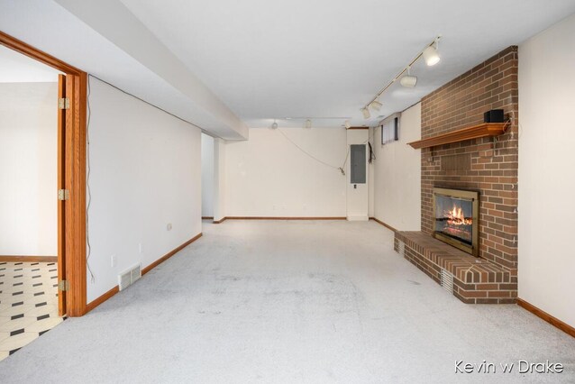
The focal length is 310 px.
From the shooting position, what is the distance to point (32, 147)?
13.5 ft

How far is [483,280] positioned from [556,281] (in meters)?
0.52

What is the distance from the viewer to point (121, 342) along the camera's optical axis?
2.20 metres

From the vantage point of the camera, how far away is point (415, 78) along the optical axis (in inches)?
131

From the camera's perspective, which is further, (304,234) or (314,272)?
(304,234)

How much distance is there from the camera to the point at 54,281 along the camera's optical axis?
3.50 metres

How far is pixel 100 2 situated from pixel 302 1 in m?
1.30

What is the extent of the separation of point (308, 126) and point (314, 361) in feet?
18.6

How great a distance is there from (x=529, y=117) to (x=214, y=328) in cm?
321

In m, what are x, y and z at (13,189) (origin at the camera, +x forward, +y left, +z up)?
(4.17, 3.74, 0.03)

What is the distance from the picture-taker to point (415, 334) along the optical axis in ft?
7.48

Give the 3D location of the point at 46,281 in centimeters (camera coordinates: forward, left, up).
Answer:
(348, 274, -102)

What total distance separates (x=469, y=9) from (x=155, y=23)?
2380 mm

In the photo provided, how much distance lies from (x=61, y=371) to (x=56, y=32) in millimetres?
2093

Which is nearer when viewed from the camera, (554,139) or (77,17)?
(77,17)

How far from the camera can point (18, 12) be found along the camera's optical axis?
166 cm

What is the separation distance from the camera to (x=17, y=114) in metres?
4.09

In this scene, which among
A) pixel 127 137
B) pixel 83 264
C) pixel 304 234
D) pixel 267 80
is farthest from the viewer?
pixel 304 234

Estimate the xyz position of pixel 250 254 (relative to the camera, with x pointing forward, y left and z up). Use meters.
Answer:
(4.67, 0.56, -0.95)

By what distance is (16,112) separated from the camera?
161 inches

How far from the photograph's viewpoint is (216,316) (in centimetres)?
259

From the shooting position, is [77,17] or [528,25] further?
[528,25]

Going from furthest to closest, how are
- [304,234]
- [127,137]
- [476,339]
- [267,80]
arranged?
1. [304,234]
2. [267,80]
3. [127,137]
4. [476,339]
